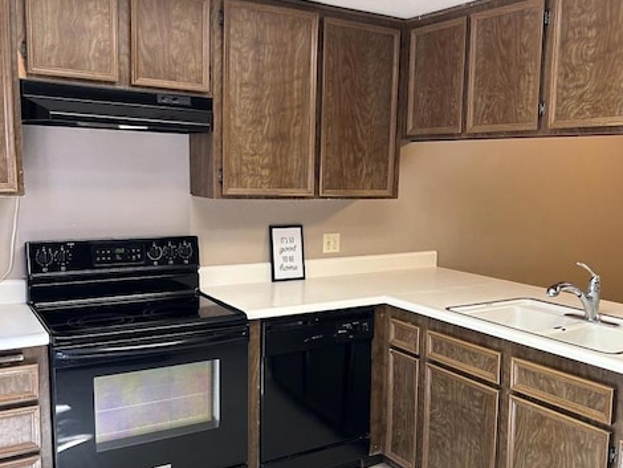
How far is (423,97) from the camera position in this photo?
3.20m

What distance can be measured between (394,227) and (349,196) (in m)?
0.56

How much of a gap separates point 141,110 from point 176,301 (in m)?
0.83

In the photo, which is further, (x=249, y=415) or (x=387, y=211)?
(x=387, y=211)

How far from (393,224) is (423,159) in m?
0.41

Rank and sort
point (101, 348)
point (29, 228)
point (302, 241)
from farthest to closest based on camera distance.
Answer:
point (302, 241) > point (29, 228) > point (101, 348)

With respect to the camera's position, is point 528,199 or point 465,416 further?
point 528,199

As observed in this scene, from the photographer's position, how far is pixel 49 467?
2.25m

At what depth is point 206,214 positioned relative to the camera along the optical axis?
10.2 feet

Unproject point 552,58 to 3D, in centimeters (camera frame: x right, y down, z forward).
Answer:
(96, -70, 258)

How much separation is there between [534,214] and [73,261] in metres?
2.80

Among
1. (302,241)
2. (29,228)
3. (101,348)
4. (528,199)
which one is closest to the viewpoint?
(101,348)

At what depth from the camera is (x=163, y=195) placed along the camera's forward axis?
118 inches

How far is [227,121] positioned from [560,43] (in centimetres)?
140

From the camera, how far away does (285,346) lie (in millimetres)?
2694

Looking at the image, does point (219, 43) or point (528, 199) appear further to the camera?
point (528, 199)

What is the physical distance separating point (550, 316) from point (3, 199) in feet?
7.71

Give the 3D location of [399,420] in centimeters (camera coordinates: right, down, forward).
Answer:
(41, 87, 296)

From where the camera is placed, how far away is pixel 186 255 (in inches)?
118

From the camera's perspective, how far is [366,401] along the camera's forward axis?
2.99 metres

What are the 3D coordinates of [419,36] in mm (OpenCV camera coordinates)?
(535, -975, 3207)

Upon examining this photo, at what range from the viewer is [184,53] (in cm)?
269

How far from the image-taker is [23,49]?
2.39 m
